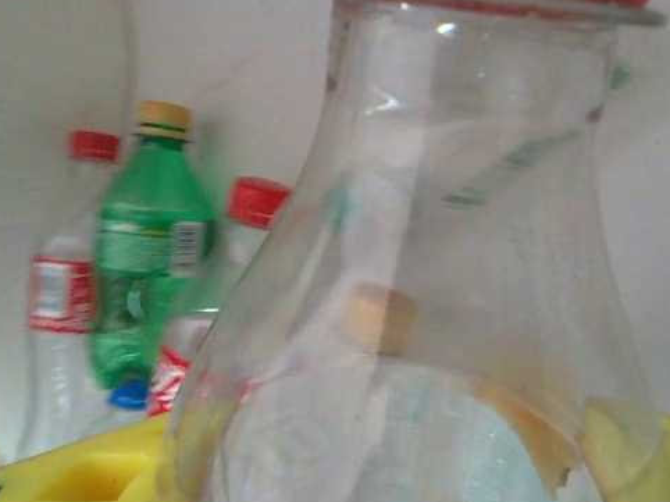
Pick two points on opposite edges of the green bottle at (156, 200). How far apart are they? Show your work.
Physical size ≈ 15.5 cm
Edge pixels: (148, 378), (162, 101)
Size in the image = √((162 − 148)² + (378 − 101)²) = 277 px
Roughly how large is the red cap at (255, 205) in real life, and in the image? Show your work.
Physical size ≈ 2.2 cm
Edge pixels: (249, 224), (264, 180)
Size in the image = √((264 − 249)² + (224 − 180)²) = 46 px
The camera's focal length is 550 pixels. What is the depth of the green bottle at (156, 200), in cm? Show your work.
Distance = focal length × physical size ÷ size in the image = 550 × 15.5 ÷ 277 = 30.8 cm
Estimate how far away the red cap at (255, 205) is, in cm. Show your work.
Distance = focal length × physical size ÷ size in the image = 550 × 2.2 ÷ 46 = 26.3 cm
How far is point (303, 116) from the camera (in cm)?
28.9
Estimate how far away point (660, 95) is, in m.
0.188
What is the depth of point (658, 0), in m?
0.188
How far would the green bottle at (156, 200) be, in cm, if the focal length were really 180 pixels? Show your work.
Distance = focal length × physical size ÷ size in the image = 180 × 15.5 ÷ 277 = 10.1 cm
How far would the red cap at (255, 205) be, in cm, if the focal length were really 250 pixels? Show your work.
Distance = focal length × physical size ÷ size in the image = 250 × 2.2 ÷ 46 = 12.0 cm
